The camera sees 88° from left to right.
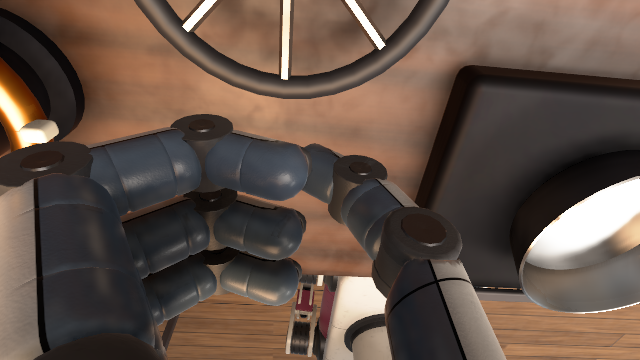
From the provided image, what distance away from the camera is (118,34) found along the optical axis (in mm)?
244

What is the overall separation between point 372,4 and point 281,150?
0.20m

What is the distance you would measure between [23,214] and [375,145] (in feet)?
0.88

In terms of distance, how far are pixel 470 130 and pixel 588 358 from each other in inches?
103.81

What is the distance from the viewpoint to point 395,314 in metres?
0.08

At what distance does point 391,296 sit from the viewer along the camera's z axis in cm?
8.2

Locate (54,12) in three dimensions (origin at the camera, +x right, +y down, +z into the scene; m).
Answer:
(-0.189, -0.119, 0.235)

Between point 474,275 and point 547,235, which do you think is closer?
point 547,235

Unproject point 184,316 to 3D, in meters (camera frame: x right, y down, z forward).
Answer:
(-0.705, 0.711, 1.724)

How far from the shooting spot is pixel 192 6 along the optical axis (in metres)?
0.23

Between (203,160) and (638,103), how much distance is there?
0.31 meters

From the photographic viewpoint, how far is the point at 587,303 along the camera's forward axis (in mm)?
317

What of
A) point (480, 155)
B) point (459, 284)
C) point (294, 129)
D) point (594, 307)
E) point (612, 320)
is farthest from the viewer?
point (612, 320)

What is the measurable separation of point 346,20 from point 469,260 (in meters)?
0.26

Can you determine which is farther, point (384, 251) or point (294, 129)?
point (294, 129)

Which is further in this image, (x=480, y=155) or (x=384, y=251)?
(x=480, y=155)

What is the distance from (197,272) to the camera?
0.11 m

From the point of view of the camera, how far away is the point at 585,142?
0.846ft

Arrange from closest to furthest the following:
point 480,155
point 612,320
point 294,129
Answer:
1. point 480,155
2. point 294,129
3. point 612,320

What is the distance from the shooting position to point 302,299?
102.5 centimetres

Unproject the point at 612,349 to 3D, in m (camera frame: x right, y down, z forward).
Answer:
(1.759, 1.019, 1.992)

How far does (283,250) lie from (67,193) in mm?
53

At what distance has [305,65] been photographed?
260mm
